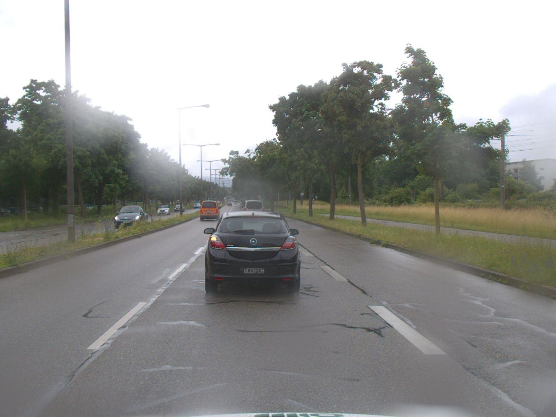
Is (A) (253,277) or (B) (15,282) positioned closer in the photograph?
(A) (253,277)

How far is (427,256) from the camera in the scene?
1736 centimetres

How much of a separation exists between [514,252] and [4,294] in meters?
10.9

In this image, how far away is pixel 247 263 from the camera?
887 cm

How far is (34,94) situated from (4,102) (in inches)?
132

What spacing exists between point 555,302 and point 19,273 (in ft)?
35.4

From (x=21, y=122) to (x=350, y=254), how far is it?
5728cm

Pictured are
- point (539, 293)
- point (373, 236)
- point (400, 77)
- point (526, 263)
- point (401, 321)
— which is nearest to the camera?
point (401, 321)

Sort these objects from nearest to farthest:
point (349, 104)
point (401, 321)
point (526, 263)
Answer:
point (401, 321) → point (526, 263) → point (349, 104)

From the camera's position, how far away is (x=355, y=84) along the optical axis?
31553 millimetres

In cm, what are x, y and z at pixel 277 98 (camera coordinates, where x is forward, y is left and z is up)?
(4583, 6, 860)

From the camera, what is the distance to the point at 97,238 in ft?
72.1

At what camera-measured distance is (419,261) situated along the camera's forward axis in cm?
1660

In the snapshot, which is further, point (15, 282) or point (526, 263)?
point (526, 263)

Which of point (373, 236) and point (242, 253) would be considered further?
point (373, 236)

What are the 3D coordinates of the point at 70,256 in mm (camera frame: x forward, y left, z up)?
(15839, 5887, -1313)

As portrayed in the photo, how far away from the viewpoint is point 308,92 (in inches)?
1702

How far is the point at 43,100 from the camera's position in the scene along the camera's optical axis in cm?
5908

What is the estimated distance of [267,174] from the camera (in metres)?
77.2

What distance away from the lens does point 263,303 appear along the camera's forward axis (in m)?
8.85

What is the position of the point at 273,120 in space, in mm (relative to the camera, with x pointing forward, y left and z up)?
(46231, 351, 6960)

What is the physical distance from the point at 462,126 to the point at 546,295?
11.9 meters

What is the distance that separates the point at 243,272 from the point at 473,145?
13467mm
